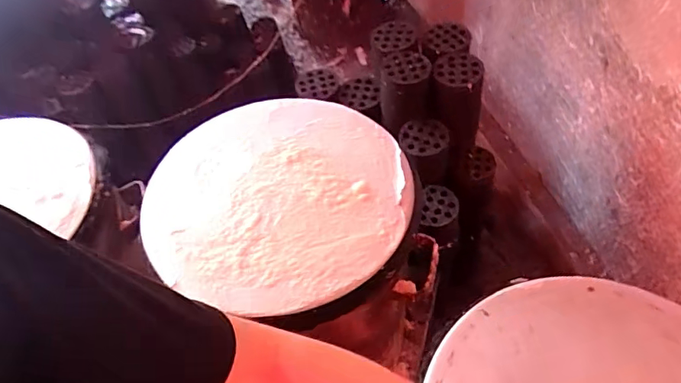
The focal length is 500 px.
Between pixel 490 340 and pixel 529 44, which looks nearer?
pixel 490 340

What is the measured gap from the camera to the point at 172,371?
29.6 centimetres

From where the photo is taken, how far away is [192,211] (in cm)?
69.3

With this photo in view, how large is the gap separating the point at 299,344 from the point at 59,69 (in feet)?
4.501

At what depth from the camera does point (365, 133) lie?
2.535 ft

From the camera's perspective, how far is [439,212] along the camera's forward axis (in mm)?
1038

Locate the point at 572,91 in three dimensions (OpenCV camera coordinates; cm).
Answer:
(66.4, -28.5, 142.9)

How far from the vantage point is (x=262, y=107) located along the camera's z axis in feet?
2.729

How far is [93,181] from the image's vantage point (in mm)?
760

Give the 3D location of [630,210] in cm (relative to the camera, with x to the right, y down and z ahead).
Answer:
(73.2, 4.7, 125.6)

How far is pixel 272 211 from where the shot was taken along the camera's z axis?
67.8cm

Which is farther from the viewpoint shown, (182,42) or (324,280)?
(182,42)

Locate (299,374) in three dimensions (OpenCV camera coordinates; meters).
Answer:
(-0.029, 0.133, 0.360)

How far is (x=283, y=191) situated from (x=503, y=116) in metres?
1.295

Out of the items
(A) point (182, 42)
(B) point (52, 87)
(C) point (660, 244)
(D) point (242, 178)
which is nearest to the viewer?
(D) point (242, 178)

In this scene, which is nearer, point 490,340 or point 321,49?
point 490,340

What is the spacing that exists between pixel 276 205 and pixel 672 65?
874 mm

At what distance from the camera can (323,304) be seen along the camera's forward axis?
60.1 centimetres

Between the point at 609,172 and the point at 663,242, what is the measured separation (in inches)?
8.82

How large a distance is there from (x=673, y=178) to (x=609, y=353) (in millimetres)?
712

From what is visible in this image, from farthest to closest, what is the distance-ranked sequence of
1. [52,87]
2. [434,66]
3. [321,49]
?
[321,49] → [52,87] → [434,66]

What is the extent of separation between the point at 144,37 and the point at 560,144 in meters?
1.270

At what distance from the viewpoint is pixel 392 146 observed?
2.472 ft
